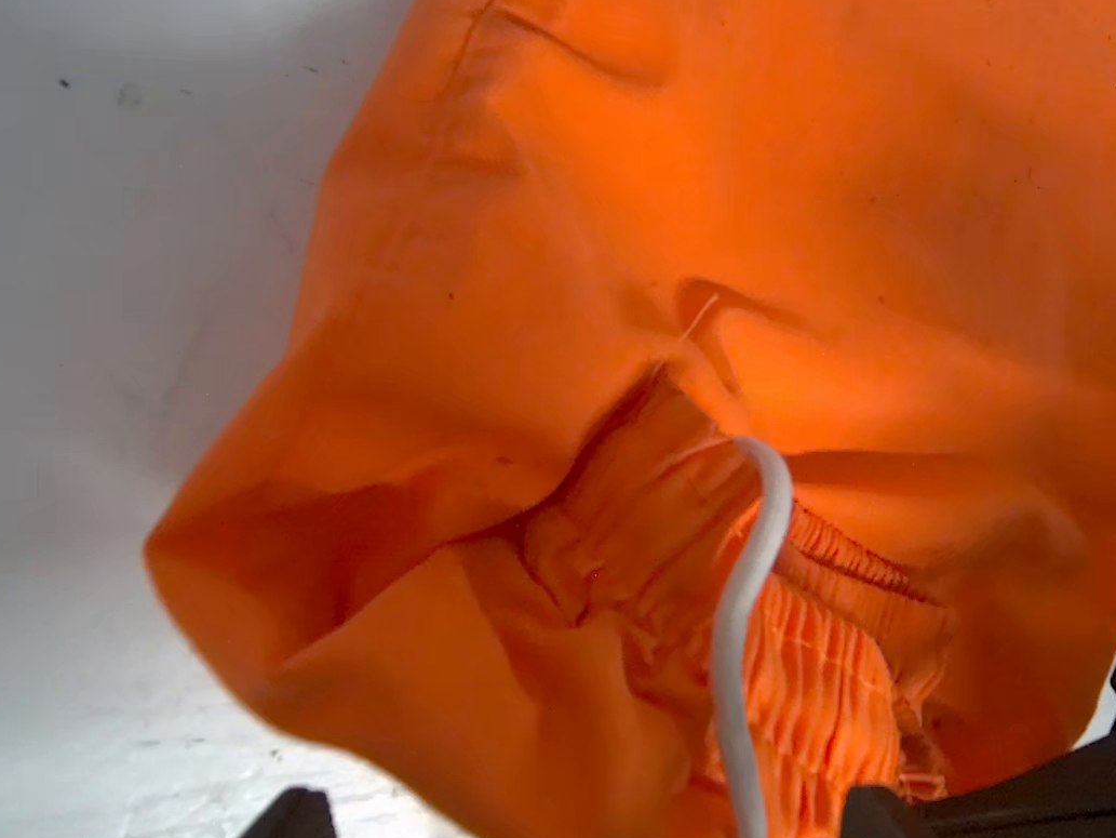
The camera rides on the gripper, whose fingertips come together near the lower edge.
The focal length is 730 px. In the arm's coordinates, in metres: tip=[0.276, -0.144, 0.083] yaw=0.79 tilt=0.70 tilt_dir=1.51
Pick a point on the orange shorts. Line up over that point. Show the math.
Orange shorts: pixel (806, 165)
Where the gripper would land: (424, 656)
Gap right in the picture ≈ 0.104 m
Gap up in the picture ≈ 0.108 m
Picture right, in the arm's axes = (cos(yaw), sin(yaw)) = (cos(0.79), sin(0.79)) = (0.704, 0.710)
Picture up, in the arm's axes = (-sin(yaw), cos(yaw)) = (-0.710, 0.704)
Move = gap right × picture right + gap up × picture up = 0.104 × (0.704, 0.710) + 0.108 × (-0.710, 0.704) = (-0.003, 0.150) m
Goal = tip + move = (0.276, -0.144) + (-0.003, 0.150) = (0.273, 0.006) m
Length of the move = √((-0.003)² + 0.150²) = 0.150 m
Already lined up (within 0.02 m)? 0.150 ≥ 0.02, so no
